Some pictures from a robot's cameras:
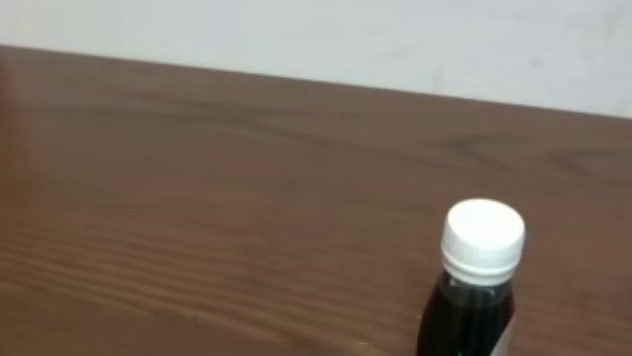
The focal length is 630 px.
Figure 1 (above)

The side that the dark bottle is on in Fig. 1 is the right.
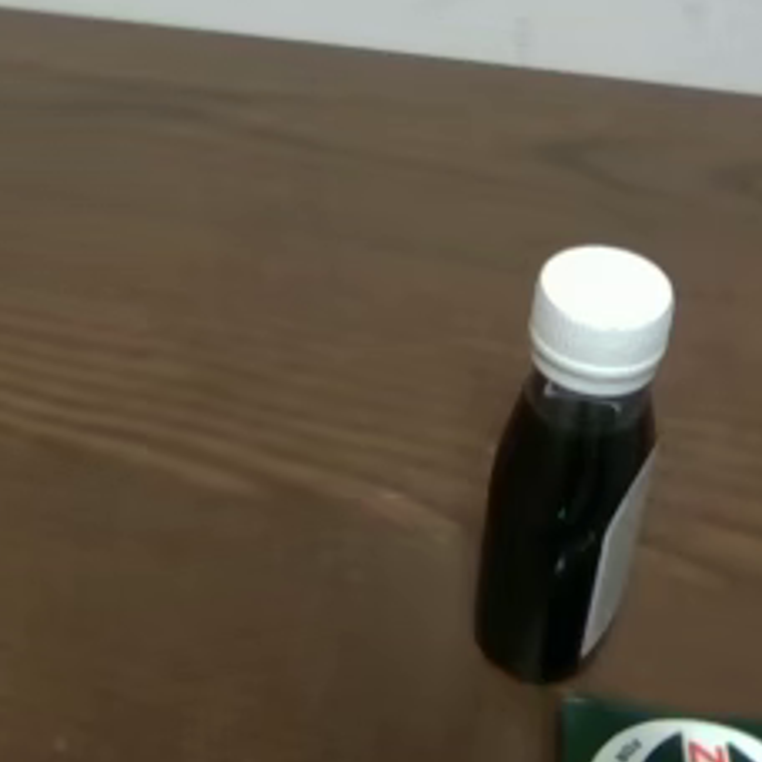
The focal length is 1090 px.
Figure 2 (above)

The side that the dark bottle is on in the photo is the right.
